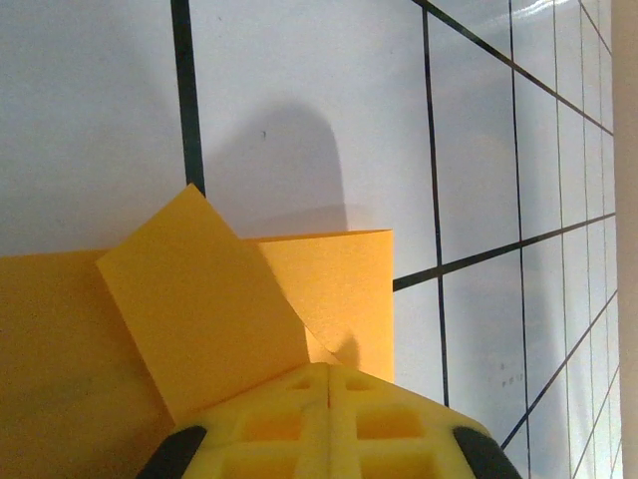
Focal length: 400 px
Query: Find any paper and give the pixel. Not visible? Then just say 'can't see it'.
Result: 199,299
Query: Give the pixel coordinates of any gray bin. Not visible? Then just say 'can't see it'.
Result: can't see it
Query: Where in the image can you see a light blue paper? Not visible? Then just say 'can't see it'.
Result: can't see it
